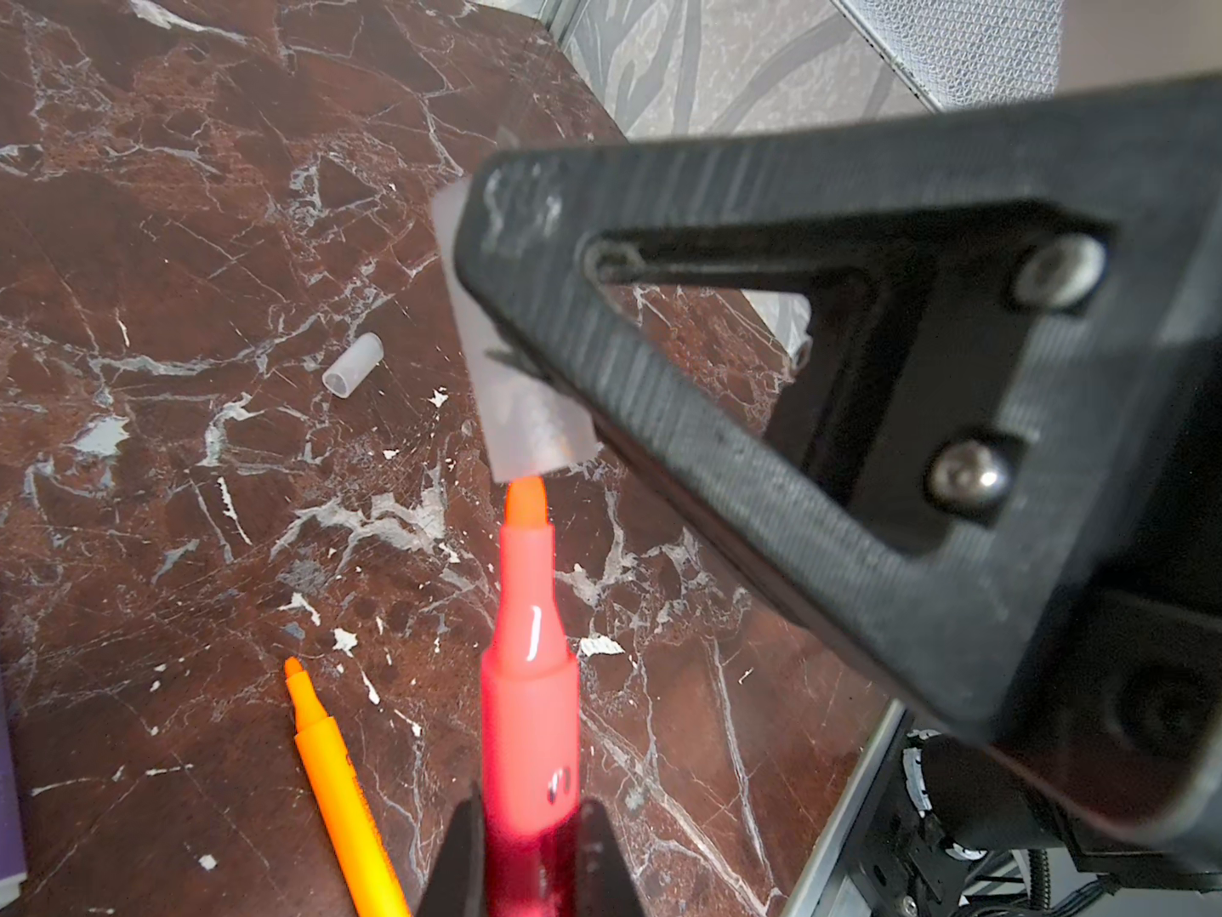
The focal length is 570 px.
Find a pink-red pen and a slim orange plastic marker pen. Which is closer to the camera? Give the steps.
Pink-red pen: at (528, 668), depth ≈ 7.3 cm
Slim orange plastic marker pen: at (346, 813), depth ≈ 20.4 cm
Compare the depths: 7.3 < 20.4
Answer: pink-red pen
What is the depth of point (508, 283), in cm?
6.7
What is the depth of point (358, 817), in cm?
20.5
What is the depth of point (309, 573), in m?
0.248
